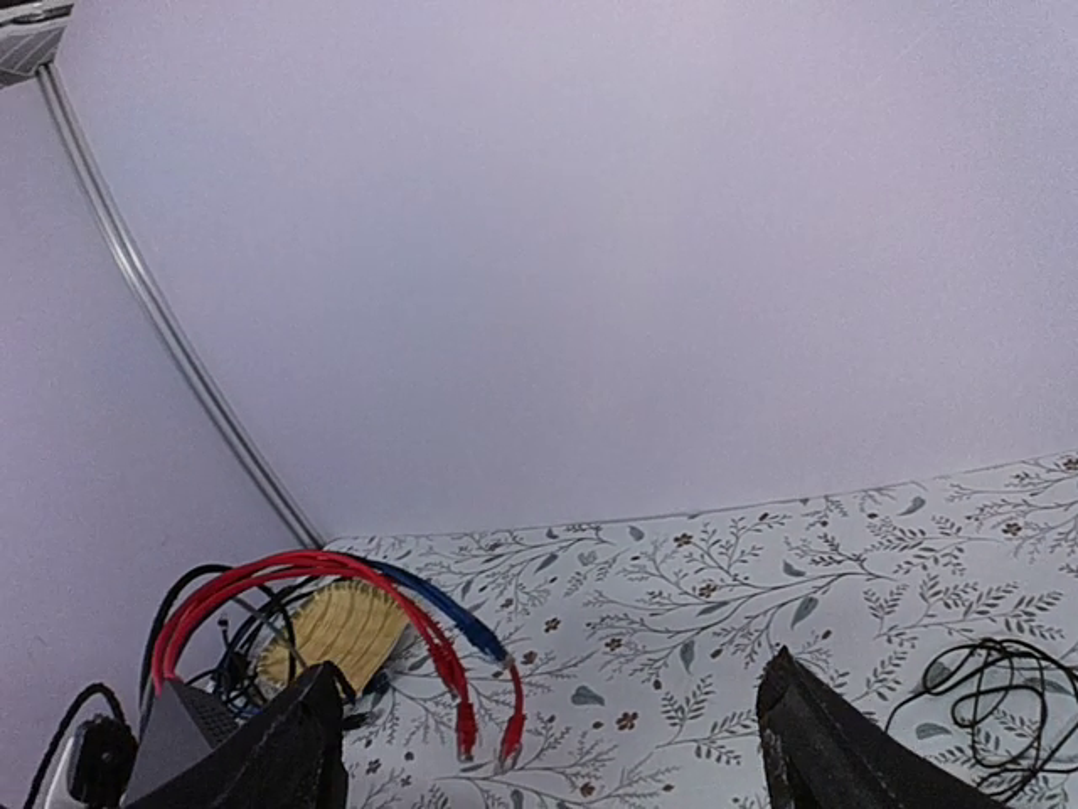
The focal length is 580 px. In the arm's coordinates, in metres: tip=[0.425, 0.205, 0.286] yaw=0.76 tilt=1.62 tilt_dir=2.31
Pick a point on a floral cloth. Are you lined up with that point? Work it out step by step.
Floral cloth: at (642, 627)
Where the gripper would land if lowered straight down: below the picture
Error right in the picture ~ -0.043 m
Error up in the picture ~ 0.280 m
Picture right, in the arm's axes = (cos(yaw), sin(yaw)) = (cos(0.76), sin(0.76)) = (0.725, 0.689)
Picture up, in the arm's axes = (-sin(yaw), cos(yaw)) = (-0.689, 0.725)
Move = error right * picture right + error up * picture up = -0.043 * (0.725, 0.689) + 0.280 * (-0.689, 0.725) = (-0.224, 0.173) m
New position = tip + move = (0.425, 0.205) + (-0.224, 0.173) = (0.201, 0.378) m
Distance to move = sqrt((-0.224)**2 + 0.173**2) = 0.283 m
Lined up (within 0.02 m)? 0.283 >= 0.02, so no
